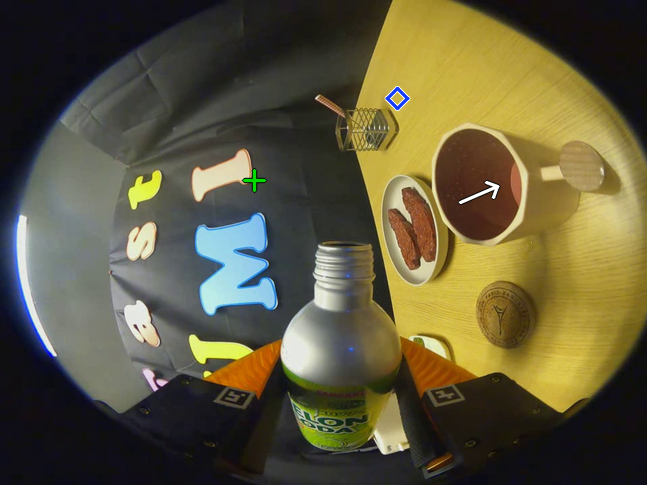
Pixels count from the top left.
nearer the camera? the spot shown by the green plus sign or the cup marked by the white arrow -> The cup marked by the white arrow.
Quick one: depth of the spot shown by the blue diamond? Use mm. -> 301 millimetres.
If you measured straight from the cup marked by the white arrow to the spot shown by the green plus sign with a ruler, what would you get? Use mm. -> 702 millimetres.
